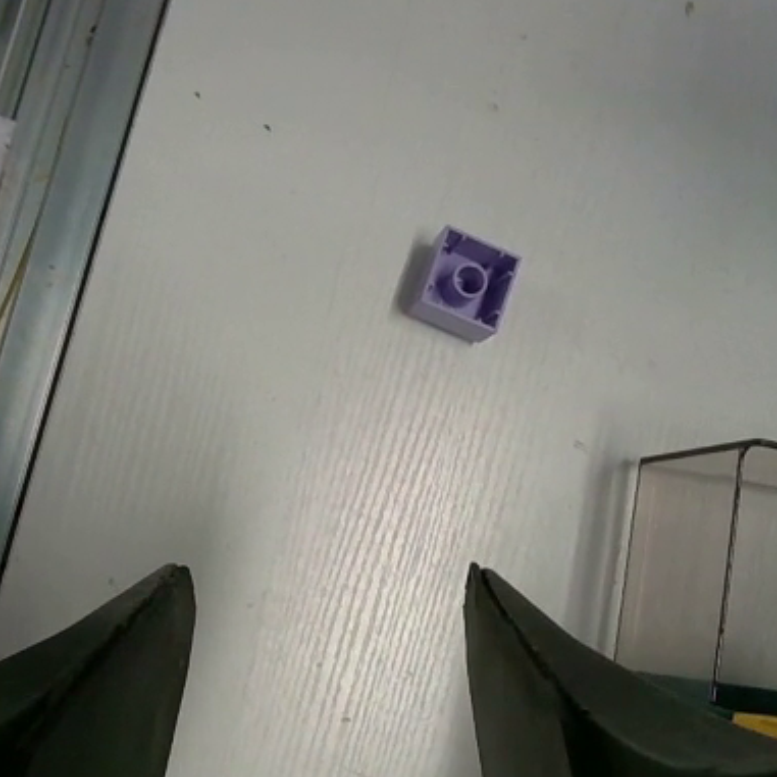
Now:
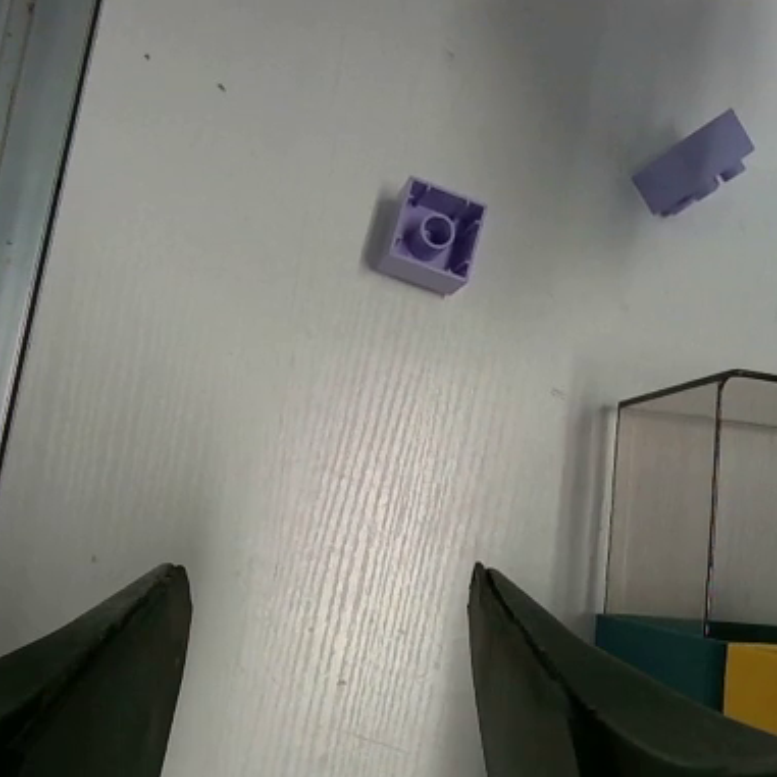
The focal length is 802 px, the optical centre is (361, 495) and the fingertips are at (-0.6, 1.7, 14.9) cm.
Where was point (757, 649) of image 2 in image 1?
[764, 720]
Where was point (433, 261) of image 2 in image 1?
[464, 309]
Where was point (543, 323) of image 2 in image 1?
[569, 375]
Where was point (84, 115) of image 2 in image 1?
[132, 148]
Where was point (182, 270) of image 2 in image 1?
[216, 304]
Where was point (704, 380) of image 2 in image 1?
[726, 446]
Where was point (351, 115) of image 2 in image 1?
[393, 161]
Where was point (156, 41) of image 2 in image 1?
[208, 79]
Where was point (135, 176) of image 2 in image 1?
[177, 210]
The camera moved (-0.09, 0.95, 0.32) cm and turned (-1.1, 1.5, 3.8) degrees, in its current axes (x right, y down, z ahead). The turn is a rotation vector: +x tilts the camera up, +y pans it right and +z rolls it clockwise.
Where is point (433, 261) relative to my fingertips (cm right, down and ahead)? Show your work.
In image 1: (464, 309)
Lens distortion: small
Corrected for the turn = (464, 309) rotated by (1.1, -1.5, -3.8) degrees = (430, 288)
Shift in y = 288 − 261 = 27 px
Pixels from centre = 288 − 495 = -207 px
Depth = (focal length × move down − pixels from centre × move ahead) ÷ shift = (802 × 0.95 − (-207) × 0.32) ÷ 27 = (761.9 − (-66.24)) ÷ 27 = 828.14 ÷ 27 = 30.7 cm
Right of the camera = (x − centre x) × depth ÷ focal length = (433 − 361) × 30.7 ÷ 802 = 2.8 cm
Down from the camera = (y − centre y) × depth ÷ focal length = (261 − 495) × 30.7 ÷ 802 = -9.0 cm
From the fingertips = (right, down, depth) − fingertips = (2.8, -9.0, 30.7) − (-0.6, 1.7, 14.9) = (3.4, -10.7, 15.8) cm
Between the fingers? no
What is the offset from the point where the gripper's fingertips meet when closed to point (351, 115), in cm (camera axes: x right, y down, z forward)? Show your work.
In image 1: (393, 161)
Lens distortion: small, but the shift is too small to rely on once the turn is undone
Depth by eye ≈ 31.1 cm
Right of the camera ≈ -0.4 cm
Down from the camera ≈ -14.9 cm
From the fingertips = (right, down, depth) − fingertips = (-0.4, -14.9, 31.1) − (-0.6, 1.7, 14.9) = (0.2, -16.6, 16.2) cm
Between the fingers? no
